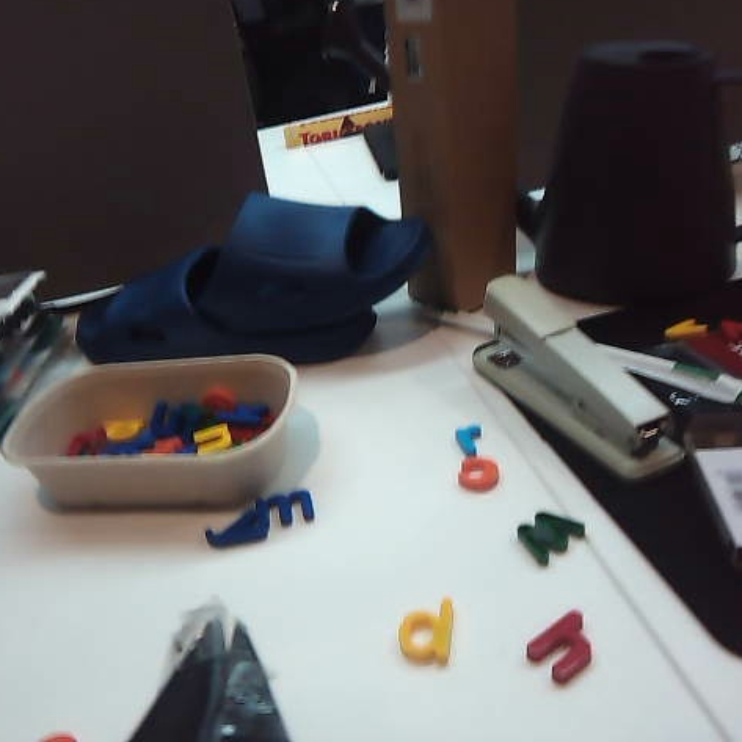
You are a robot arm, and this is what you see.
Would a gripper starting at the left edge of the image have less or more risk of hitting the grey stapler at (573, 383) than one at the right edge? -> less
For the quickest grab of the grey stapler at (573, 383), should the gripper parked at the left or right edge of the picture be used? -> right
